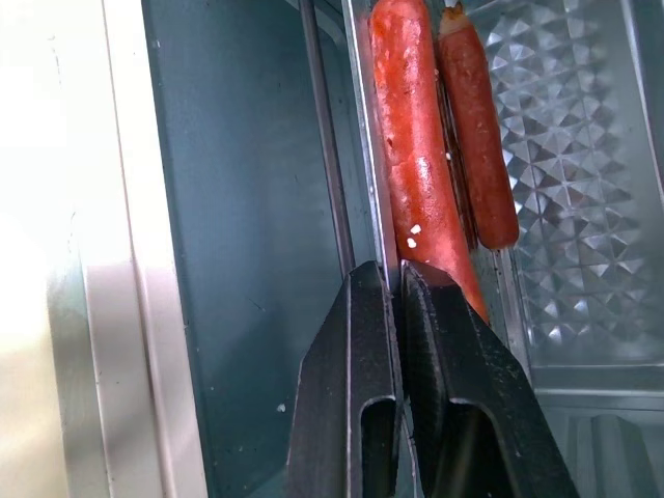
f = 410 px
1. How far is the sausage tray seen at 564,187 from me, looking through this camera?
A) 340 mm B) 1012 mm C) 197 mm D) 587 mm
C
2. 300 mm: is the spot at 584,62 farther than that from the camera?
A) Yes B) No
B
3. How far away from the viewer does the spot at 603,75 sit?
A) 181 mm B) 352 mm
A
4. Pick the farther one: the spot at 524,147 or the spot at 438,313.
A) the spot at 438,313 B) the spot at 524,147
B
